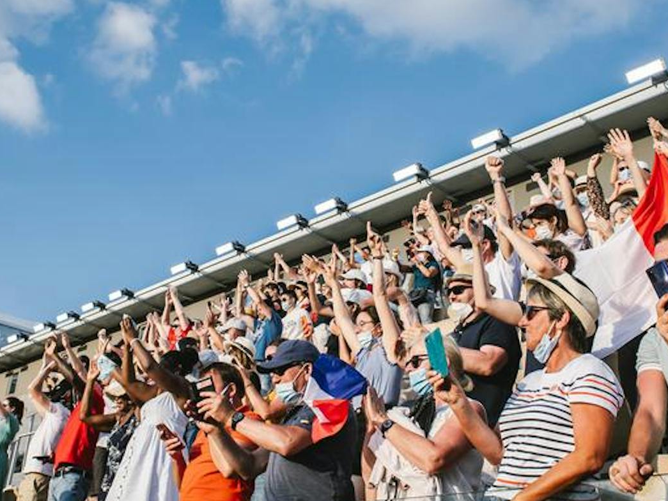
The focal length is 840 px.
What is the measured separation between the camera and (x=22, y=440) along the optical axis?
11.4 metres

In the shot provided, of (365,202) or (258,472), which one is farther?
(365,202)

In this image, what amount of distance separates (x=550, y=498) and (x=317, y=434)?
1403 mm

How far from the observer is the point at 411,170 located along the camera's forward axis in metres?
12.6

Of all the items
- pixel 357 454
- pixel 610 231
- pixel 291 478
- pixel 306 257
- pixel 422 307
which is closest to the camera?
pixel 291 478

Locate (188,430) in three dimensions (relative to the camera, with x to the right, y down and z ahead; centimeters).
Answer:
(-87, 108, 500)

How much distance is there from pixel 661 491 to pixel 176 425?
10.0 feet

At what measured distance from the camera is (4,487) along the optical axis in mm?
9319

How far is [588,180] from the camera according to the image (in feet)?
26.2

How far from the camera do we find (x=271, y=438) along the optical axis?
388 centimetres

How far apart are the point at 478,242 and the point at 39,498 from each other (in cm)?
419

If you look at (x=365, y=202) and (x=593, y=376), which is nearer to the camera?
(x=593, y=376)

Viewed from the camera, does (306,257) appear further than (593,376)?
Yes

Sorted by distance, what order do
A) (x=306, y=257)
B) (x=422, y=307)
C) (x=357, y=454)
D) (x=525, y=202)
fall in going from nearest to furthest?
1. (x=357, y=454)
2. (x=422, y=307)
3. (x=306, y=257)
4. (x=525, y=202)

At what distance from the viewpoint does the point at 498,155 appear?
11.7 metres

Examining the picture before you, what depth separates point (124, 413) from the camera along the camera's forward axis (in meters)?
6.14

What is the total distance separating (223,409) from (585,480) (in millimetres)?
1841

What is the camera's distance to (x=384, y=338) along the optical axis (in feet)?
18.8

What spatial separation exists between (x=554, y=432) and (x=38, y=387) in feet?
21.3

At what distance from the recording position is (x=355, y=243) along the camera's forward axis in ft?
40.1

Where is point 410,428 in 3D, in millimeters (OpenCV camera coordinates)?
(344, 801, 3771)

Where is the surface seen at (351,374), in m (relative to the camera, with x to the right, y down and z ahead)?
(0.09, 0.64, 4.31)

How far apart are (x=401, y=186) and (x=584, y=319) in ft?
32.1
